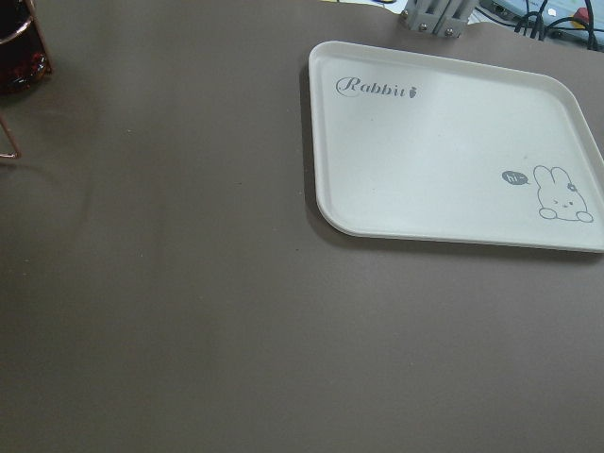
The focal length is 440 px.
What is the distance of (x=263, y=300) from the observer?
315 mm

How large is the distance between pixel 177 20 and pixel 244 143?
15.9 centimetres

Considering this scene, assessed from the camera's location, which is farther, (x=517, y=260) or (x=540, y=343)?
(x=517, y=260)

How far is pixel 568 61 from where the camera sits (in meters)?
0.542

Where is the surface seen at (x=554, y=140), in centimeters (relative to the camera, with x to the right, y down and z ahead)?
(26.7, -9.4, 46.4)

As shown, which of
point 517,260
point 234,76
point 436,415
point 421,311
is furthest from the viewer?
point 234,76

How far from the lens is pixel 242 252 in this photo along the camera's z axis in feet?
1.080

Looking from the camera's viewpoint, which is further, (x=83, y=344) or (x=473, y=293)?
(x=473, y=293)

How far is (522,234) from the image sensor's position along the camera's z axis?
1.288 feet

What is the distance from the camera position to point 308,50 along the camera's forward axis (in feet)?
1.474

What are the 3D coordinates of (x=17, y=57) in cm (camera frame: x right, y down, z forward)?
(-21.3, -12.9, 32.7)

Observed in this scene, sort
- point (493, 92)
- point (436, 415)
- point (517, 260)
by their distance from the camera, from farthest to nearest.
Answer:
point (493, 92)
point (517, 260)
point (436, 415)

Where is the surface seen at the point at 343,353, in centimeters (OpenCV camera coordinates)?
(2.9, 8.8, 31.0)

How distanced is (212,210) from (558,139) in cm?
37.3

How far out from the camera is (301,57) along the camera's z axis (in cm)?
44.2

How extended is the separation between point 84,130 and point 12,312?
151 millimetres

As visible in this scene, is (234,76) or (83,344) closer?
(83,344)

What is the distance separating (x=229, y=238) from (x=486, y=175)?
252 millimetres

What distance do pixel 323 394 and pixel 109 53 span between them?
0.341 m

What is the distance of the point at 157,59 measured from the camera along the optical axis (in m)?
0.400

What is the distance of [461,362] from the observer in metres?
0.325

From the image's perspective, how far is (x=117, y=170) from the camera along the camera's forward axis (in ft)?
1.112

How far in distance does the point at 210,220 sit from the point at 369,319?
141 millimetres
